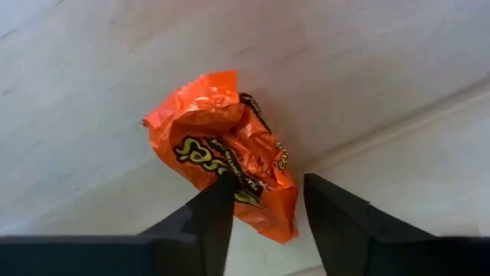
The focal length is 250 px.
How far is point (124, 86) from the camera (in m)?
0.110
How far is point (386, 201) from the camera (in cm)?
11.4
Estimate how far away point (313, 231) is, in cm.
9.4
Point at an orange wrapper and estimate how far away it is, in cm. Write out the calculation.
Location: (213, 138)
Edges: (179, 88), (282, 242)
Span in the image = √((282 − 179)² + (242 − 88)²) = 185 px
True span ≈ 7.5 cm
Depth = focal length × true span ÷ span in the image = 250 × 7.5 ÷ 185 = 10.1 cm
